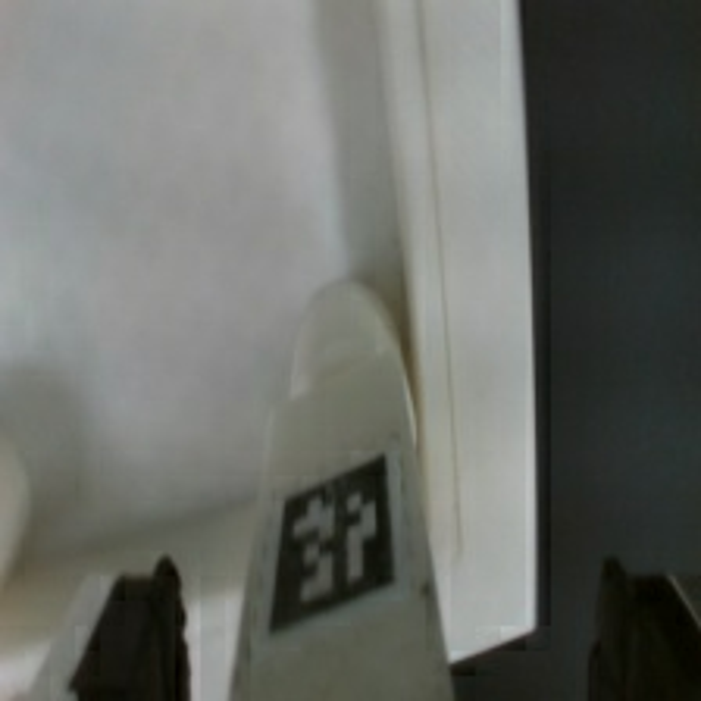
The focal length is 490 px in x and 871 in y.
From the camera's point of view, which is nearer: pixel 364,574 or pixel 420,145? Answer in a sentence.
Pixel 364,574 is nearer.
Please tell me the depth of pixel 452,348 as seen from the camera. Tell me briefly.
Estimated at 4.8 in.
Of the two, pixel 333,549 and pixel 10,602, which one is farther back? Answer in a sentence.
I think pixel 10,602.
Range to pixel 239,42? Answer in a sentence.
The depth is 5.1 in.
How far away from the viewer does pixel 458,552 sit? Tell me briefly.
Around 5.4 in.
